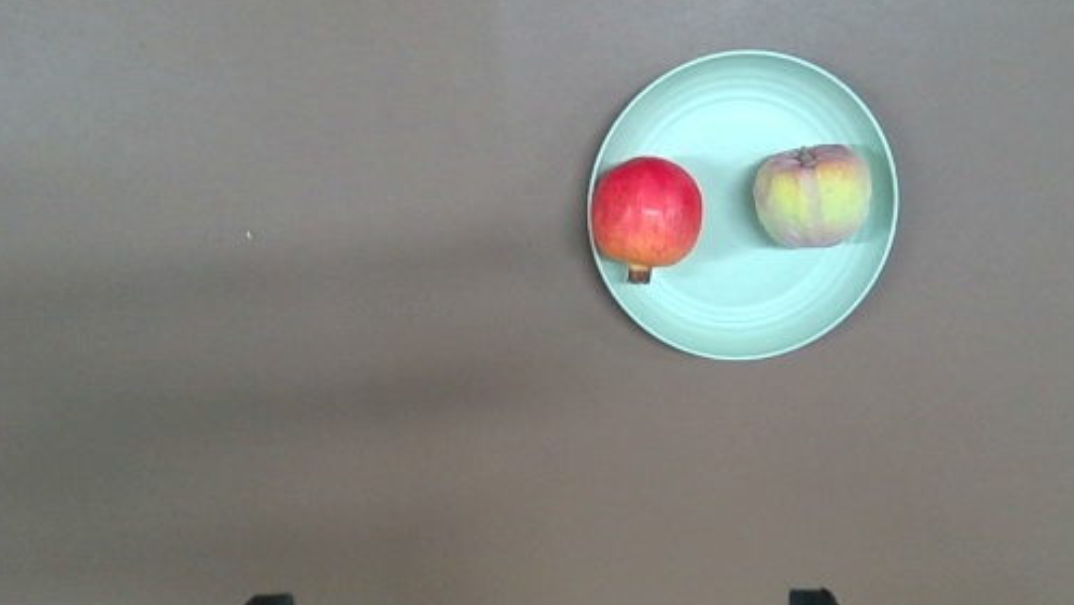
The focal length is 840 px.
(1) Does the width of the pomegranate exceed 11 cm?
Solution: no
